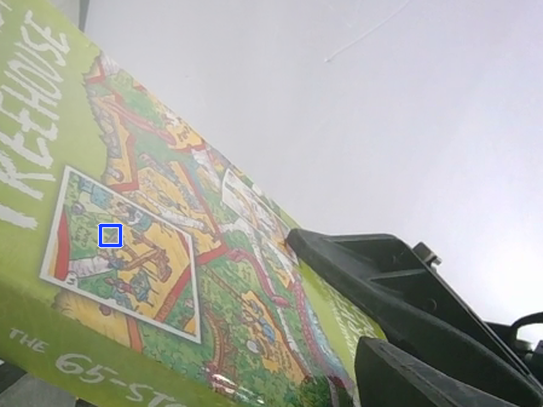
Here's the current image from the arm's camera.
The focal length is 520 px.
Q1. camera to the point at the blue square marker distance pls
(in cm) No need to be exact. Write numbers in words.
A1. Twelve centimetres.

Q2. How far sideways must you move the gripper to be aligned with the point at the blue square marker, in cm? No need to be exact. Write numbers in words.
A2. Left two centimetres.

